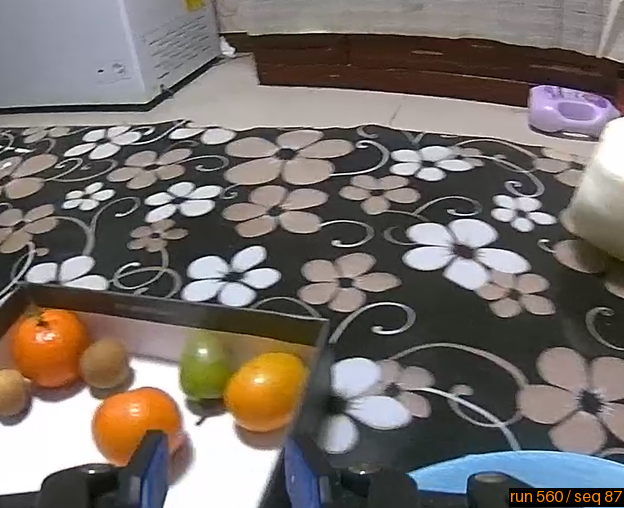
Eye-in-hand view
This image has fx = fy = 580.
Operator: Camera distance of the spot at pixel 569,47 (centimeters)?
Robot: 147.8
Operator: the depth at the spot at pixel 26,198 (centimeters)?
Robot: 47.1
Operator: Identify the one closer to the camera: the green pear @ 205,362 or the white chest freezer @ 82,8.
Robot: green pear
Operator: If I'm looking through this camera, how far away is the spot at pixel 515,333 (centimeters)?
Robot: 29.7
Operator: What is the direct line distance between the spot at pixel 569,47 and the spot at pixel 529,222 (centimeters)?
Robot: 137.7
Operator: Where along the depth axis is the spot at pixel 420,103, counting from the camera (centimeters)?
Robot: 171.1
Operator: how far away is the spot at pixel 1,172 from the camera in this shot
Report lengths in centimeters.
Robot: 52.4
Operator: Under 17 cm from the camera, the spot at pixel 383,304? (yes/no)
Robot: No
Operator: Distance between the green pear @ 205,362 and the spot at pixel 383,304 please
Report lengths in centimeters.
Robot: 11.0
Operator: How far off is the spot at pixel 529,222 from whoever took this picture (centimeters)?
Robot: 37.6
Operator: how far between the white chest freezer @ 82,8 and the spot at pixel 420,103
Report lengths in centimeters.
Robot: 111.9
